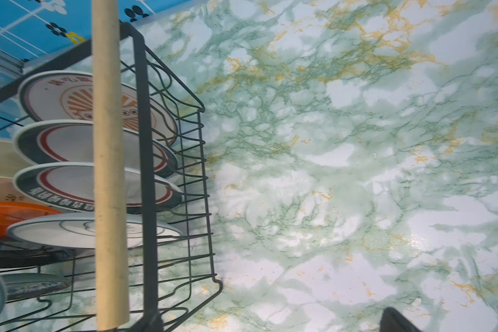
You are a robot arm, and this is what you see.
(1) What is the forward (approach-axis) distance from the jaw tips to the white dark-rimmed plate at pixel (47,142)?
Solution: roughly 20.9 centimetres
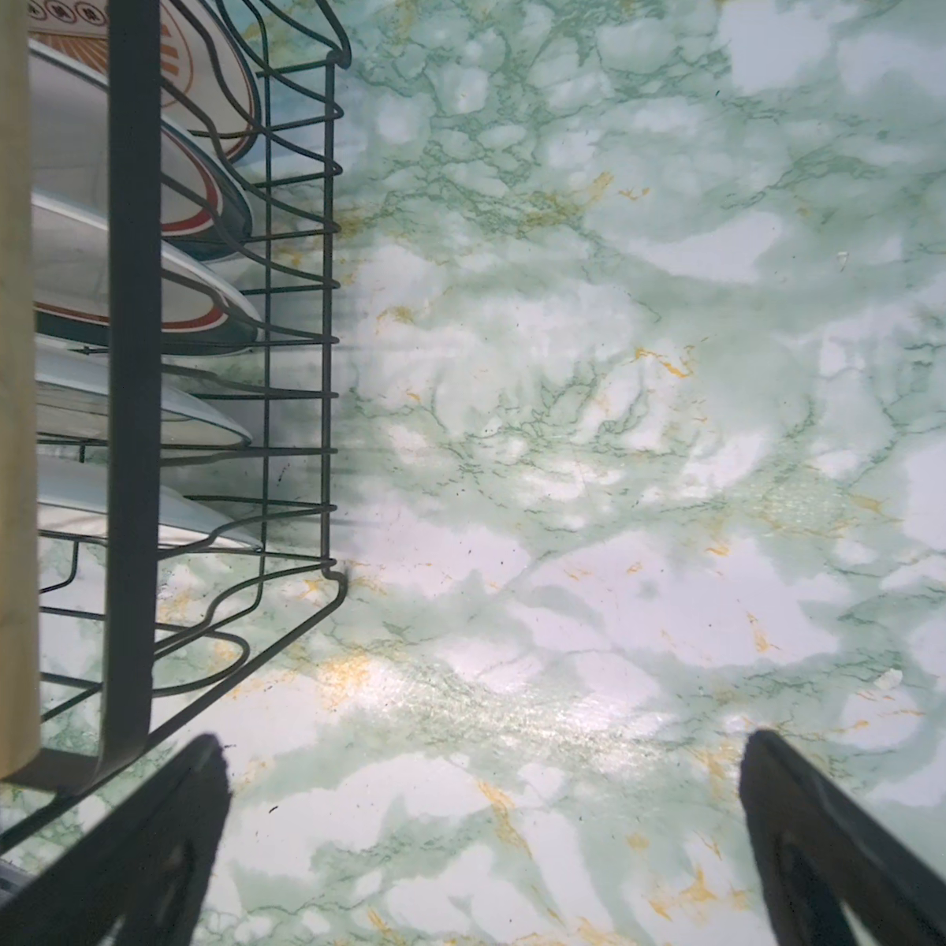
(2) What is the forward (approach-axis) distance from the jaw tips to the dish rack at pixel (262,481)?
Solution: roughly 21.1 centimetres
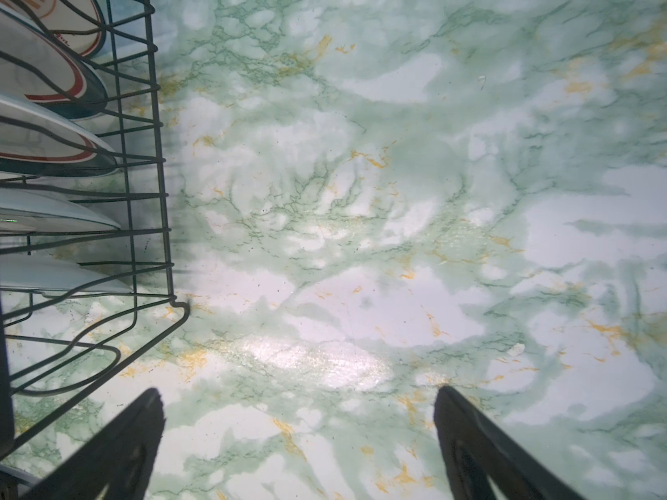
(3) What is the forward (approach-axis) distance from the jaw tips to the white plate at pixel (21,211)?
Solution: roughly 9.1 centimetres
